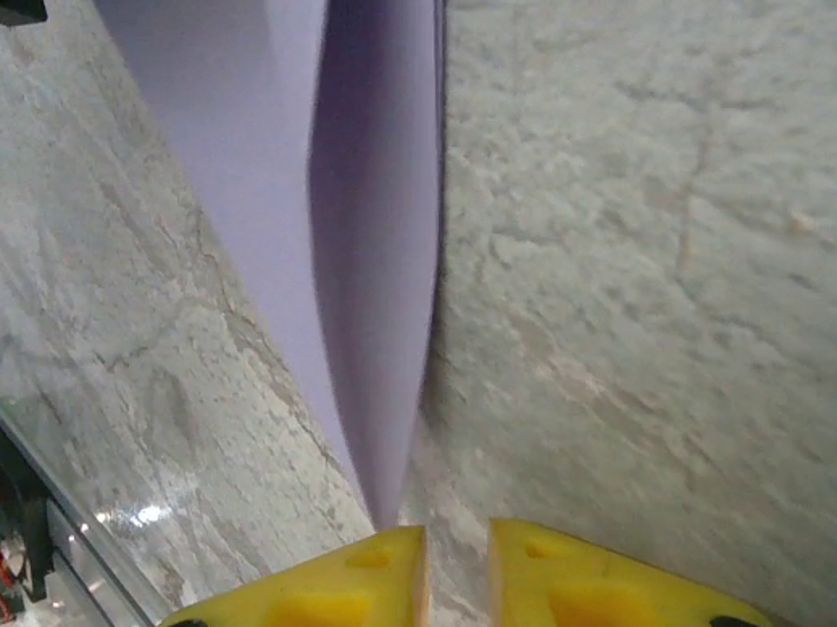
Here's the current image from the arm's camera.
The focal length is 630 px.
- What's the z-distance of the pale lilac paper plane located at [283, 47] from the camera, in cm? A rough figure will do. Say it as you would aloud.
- eleven centimetres
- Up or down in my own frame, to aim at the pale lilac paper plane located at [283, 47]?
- up
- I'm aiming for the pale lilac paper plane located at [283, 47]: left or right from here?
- left
